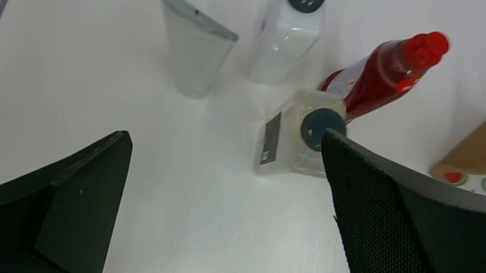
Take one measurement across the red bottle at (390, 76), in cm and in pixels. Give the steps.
Real size ≈ 4.9 cm
Opposite edges: (374, 50), (402, 95)
Apparent size = √((402 - 374)² + (95 - 50)²) = 53 px
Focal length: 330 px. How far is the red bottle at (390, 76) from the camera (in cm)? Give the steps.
Distance = focal length × real size / apparent size = 330 × 4.9 / 53 = 30.5 cm
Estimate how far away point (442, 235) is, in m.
0.065
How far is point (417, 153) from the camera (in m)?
0.453
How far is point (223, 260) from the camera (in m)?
0.393
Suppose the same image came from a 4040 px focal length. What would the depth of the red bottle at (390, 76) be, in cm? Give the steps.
Distance = focal length × real size / apparent size = 4040 × 4.9 / 53 = 373.5 cm
